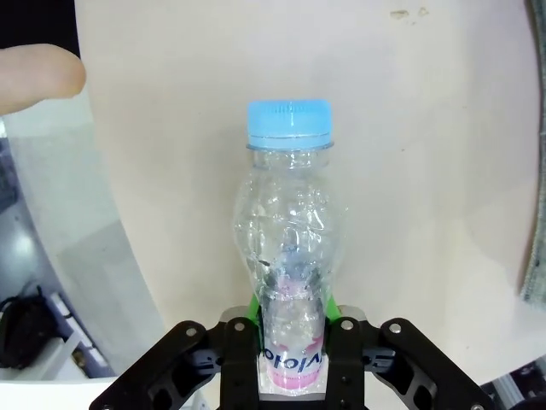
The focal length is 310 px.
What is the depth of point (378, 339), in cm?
10.3
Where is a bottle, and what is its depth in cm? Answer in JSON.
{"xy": [287, 225], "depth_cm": 10.2}
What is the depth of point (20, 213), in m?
1.154
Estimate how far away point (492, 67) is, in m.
0.129
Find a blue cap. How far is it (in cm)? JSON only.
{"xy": [283, 124], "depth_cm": 9.9}
